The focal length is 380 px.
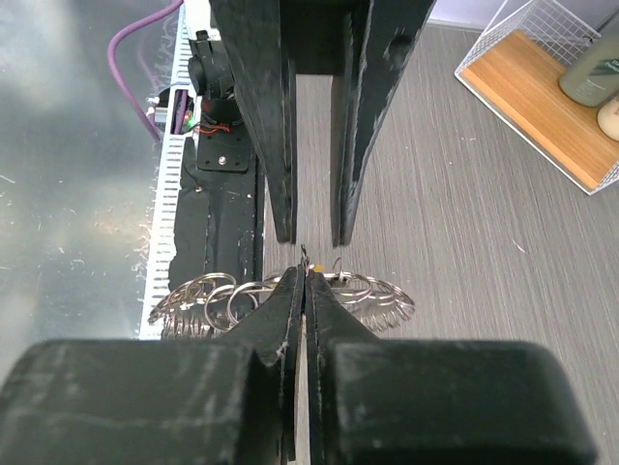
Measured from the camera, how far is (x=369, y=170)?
21.95 inches

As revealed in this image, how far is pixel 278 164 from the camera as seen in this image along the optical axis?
0.441 feet

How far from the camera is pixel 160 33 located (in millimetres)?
582

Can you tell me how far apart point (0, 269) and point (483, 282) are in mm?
602

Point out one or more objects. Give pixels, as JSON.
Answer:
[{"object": "keyring", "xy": [377, 301]}]

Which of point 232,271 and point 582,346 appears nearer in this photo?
point 232,271

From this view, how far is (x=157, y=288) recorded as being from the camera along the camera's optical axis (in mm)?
450

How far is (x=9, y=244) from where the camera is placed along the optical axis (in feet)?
1.45

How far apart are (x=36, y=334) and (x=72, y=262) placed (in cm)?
8.6

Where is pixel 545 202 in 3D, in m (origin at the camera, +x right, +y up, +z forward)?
(0.366, 0.046, 0.586)

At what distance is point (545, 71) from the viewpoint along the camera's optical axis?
675mm

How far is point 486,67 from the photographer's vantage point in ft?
2.15

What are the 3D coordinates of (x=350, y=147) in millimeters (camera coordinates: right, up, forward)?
(14, 30, 134)

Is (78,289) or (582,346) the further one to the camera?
(582,346)

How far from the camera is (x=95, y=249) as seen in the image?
1.491ft

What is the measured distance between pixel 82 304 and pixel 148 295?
72 millimetres

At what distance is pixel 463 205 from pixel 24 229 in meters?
0.58

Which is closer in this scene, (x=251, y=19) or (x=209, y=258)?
(x=251, y=19)
